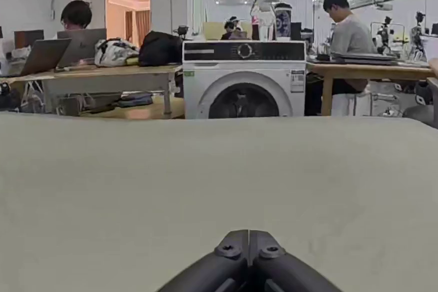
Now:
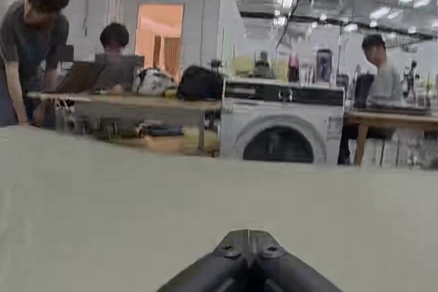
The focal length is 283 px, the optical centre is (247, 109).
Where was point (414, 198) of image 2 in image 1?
[376, 143]
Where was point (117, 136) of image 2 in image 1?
[86, 111]
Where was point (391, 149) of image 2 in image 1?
[363, 103]
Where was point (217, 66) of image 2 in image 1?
[184, 33]
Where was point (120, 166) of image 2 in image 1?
[82, 136]
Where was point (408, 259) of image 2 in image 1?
[360, 202]
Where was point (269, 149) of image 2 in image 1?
[238, 110]
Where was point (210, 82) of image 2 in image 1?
[170, 46]
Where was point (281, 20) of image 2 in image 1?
out of view
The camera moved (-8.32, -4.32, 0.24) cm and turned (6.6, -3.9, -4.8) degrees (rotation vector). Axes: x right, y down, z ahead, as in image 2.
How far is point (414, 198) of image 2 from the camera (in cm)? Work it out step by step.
In image 1: (376, 143)
Lens distortion: too large to triangulate
Depth by eye ≈ 71.2 cm
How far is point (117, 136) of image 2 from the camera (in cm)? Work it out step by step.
In image 1: (86, 111)
Lens distortion: too large to triangulate
Depth by eye ≈ 177.3 cm
